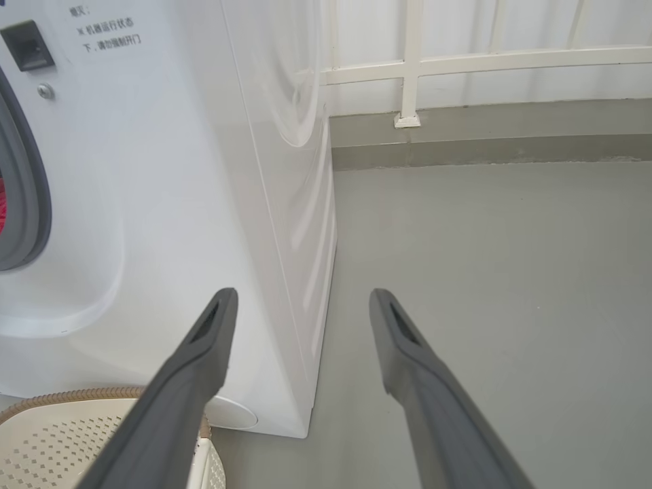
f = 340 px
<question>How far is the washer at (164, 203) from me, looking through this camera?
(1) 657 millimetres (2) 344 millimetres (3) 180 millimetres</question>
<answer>(3) 180 millimetres</answer>
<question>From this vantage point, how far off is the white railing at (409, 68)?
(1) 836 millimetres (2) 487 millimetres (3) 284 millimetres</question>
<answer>(1) 836 millimetres</answer>
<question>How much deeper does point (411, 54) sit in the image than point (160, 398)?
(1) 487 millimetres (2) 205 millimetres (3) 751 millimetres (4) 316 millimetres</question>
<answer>(3) 751 millimetres</answer>
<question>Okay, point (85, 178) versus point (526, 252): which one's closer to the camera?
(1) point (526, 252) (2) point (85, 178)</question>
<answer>(2) point (85, 178)</answer>
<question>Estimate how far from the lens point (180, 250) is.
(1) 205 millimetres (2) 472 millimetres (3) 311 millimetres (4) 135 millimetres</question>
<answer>(1) 205 millimetres</answer>
